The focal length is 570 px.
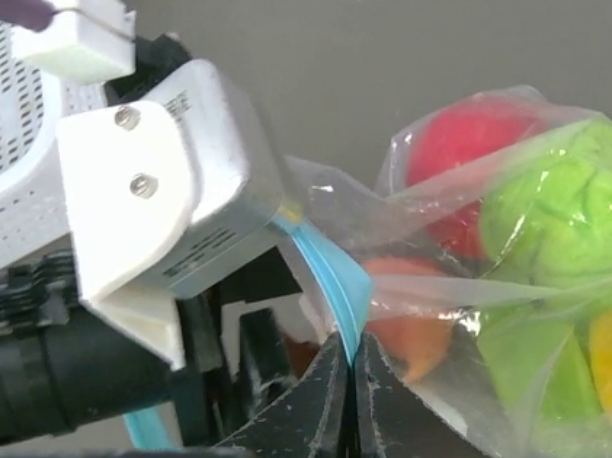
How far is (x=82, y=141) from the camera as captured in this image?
13.6cm

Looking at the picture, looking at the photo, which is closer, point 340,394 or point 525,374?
point 340,394

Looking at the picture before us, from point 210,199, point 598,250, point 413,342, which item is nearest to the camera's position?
point 210,199

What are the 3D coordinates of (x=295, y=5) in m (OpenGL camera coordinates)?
(-0.006, 0.161, -0.424)

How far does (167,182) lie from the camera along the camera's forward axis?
0.411ft

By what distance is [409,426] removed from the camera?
0.273ft

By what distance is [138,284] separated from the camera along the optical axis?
0.472ft

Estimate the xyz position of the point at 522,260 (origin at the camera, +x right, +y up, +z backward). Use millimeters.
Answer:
(81, -12, -206)

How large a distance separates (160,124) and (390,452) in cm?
8.7

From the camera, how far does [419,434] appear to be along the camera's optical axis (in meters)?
0.080

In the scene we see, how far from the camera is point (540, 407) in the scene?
20.4 cm

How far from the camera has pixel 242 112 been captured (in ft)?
0.445

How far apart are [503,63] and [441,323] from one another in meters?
0.194

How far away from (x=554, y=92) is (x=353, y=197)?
0.516 ft

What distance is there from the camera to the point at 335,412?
0.300 feet

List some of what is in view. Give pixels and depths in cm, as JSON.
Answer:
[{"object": "zip-top bag", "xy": [542, 306], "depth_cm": 20.3}]

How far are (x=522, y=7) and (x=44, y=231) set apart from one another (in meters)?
0.340

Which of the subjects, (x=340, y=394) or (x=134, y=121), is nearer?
(x=340, y=394)
